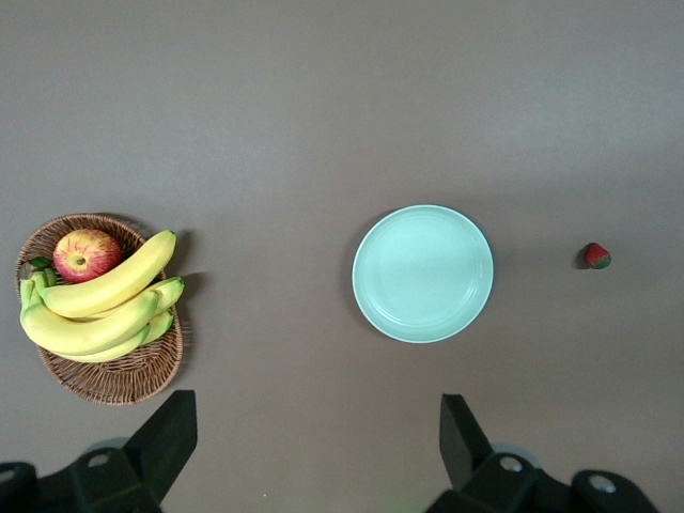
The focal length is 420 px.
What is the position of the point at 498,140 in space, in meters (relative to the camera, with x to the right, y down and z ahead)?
(0.212, -0.166, 0.570)

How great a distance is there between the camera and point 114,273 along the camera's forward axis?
517 mm

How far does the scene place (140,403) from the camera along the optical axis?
0.63 metres

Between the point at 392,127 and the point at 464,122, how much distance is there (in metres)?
0.10

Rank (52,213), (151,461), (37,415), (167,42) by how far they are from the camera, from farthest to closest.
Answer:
(37,415)
(52,213)
(167,42)
(151,461)

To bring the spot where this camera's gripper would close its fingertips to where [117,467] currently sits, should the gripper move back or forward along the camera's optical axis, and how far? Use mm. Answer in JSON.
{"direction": "back", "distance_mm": 61}

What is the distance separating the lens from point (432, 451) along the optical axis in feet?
2.16

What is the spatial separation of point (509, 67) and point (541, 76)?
0.05 metres

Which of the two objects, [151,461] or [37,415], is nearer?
[151,461]

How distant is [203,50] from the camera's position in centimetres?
53.6

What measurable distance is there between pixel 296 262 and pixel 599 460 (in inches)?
23.06

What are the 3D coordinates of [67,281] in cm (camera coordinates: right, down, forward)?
(-36.9, 2.7, 54.6)

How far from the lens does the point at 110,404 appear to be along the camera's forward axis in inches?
23.43

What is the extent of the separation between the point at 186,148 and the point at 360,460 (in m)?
0.54

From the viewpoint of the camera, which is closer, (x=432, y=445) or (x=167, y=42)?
(x=167, y=42)

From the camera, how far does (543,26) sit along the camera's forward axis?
54.3 cm

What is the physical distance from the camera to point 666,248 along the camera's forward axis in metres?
0.60

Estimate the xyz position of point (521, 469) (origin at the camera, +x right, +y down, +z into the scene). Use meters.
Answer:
(0.043, 0.052, 0.101)

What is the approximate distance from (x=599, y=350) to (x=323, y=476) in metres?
0.48

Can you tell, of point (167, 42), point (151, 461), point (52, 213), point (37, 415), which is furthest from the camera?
point (37, 415)

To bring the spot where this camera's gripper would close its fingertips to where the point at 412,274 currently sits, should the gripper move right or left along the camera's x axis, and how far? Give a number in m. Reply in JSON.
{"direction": "right", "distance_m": 0.106}

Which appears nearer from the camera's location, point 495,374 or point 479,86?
point 479,86

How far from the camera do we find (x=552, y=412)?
0.65 m

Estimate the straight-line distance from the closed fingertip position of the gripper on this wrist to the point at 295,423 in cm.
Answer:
52.1

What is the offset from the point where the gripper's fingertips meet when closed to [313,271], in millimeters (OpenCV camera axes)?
(-35, -47, 434)

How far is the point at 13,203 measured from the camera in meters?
0.57

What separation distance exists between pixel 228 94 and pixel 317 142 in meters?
0.13
